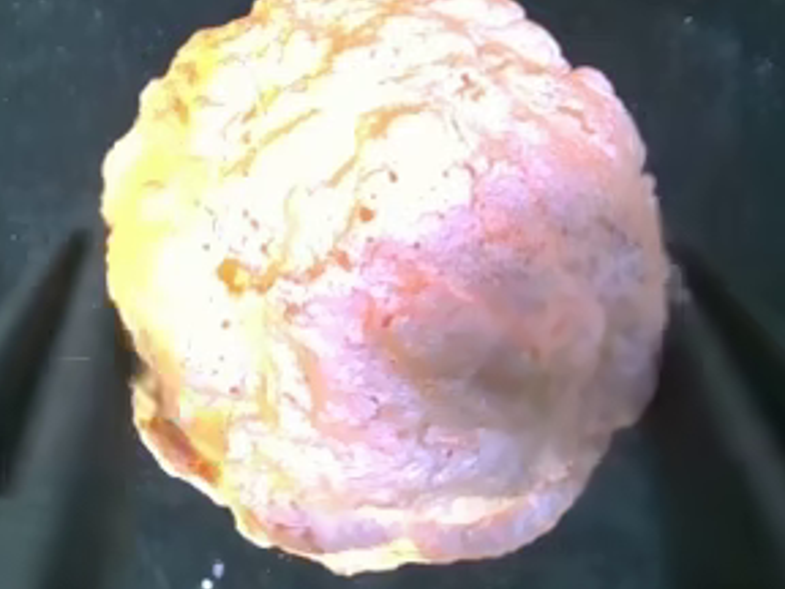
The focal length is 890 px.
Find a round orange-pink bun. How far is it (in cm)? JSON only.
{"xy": [385, 224], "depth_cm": 8.5}
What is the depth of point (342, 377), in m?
0.09
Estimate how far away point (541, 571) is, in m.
0.15
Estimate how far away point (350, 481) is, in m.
0.10
